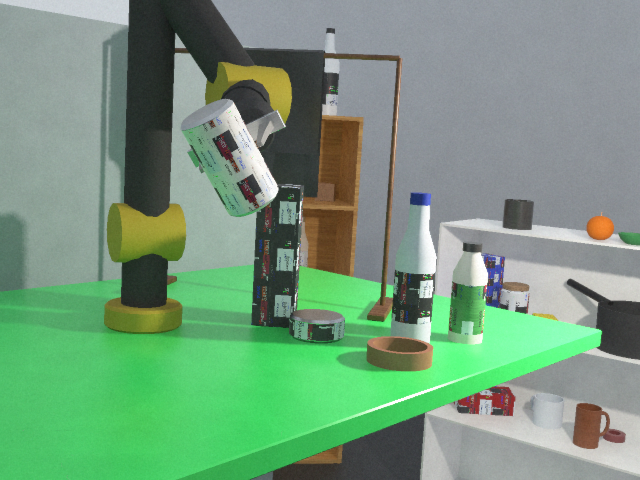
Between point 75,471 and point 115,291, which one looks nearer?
point 75,471

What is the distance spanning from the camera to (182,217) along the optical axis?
1.159 metres

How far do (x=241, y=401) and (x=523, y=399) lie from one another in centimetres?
173.0

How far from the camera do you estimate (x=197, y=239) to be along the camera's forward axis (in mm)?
1676

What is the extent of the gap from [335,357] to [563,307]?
1432mm

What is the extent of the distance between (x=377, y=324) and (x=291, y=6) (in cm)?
478.6

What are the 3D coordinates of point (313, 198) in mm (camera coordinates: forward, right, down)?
(2759, -23, -149)

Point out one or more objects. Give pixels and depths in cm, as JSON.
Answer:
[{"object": "can", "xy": [230, 158], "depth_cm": 84.1}]

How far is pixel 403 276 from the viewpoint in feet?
3.692

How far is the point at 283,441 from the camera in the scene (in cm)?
76.9

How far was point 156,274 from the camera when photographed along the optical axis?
1.154 meters

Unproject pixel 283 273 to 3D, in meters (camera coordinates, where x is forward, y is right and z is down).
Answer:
(1.212, -0.058, 0.053)

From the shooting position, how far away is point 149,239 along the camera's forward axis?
1.130 meters

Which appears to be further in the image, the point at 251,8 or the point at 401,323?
the point at 251,8

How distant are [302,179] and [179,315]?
365 mm

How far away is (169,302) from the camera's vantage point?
3.933 feet

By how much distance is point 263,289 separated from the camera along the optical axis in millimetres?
1217

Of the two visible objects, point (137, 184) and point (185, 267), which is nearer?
point (137, 184)
